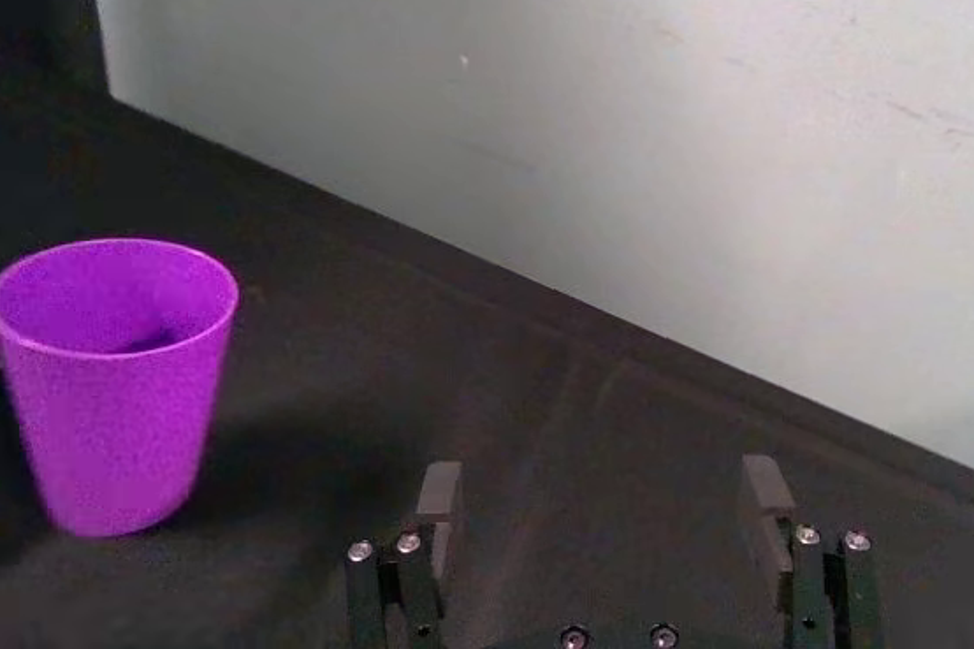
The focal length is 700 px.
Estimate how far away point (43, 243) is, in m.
0.354
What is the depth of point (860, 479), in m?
0.364
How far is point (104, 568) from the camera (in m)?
0.226
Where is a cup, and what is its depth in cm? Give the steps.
Position in the image: (109, 328)
Opposite edges: (115, 240), (115, 533)
Size in the image = 533 - 240 = 293 px
Actual size ~ 9.9 cm
Depth = focal length * actual size / size in the image = 700 * 9.9 / 293 = 23.7 cm
